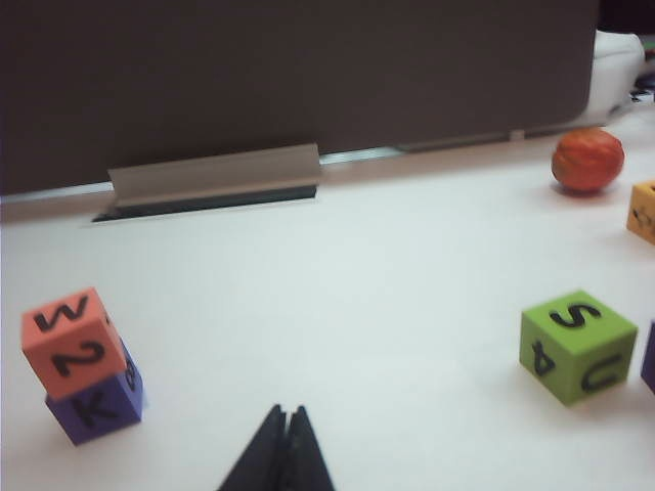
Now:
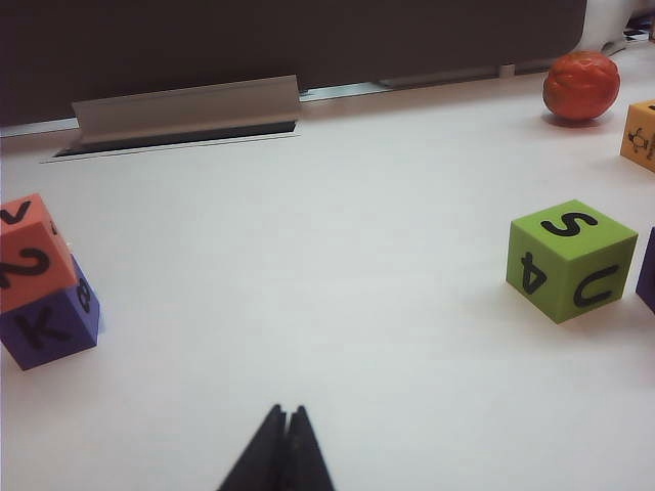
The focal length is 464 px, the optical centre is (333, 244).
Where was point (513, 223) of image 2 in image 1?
[523, 313]
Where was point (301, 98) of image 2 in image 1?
[321, 162]
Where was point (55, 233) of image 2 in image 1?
[108, 323]
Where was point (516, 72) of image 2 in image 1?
[526, 135]
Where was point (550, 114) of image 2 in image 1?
[558, 184]
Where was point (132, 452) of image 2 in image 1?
out of view
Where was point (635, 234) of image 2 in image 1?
[634, 328]
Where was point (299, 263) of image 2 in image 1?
[324, 339]
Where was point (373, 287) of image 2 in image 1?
[394, 367]
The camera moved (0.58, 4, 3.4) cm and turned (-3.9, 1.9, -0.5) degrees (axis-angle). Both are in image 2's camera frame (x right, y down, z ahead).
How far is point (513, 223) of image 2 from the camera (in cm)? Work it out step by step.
Match in image 1: (523, 313)
Lens distortion: small
Without the rotation = (523, 313) rotated by (3.9, -1.9, 0.5) degrees = (503, 282)
Parallax in y = 282 - 223 = 59 px
Pixels from centre = 282 - 244 = 38 px
Depth = (focal length * move down - pixels from centre * move ahead) / parallax = (464 * 4 - 38 * 3.4) / 59 = (1856 - 129.2) / 59 = 1726.8 / 59 = 29.3 cm
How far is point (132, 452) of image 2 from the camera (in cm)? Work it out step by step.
Match in image 1: out of view, so can't triangulate
Depth by eye: about 25.6 cm
